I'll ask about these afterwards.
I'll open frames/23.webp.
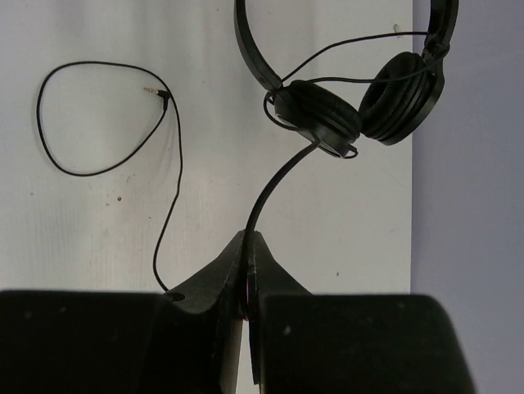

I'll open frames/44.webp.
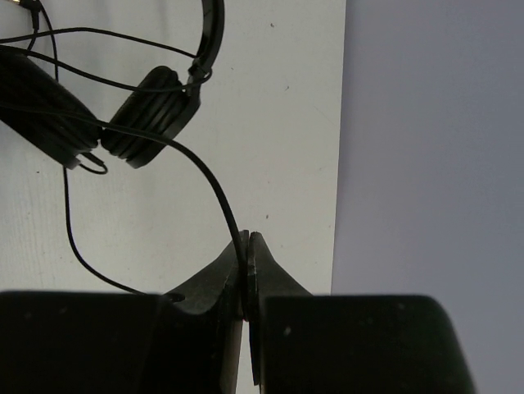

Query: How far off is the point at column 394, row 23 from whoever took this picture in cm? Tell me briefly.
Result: Around 54 centimetres.
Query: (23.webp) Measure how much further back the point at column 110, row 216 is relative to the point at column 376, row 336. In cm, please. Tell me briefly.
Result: Looks like 30 centimetres.
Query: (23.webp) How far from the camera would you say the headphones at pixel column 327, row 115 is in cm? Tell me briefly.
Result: Somewhere near 23 centimetres.
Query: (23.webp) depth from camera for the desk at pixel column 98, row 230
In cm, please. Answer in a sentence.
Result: Its depth is about 33 centimetres.
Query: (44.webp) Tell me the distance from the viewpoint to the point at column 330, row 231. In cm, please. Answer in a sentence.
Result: It's about 68 centimetres away.
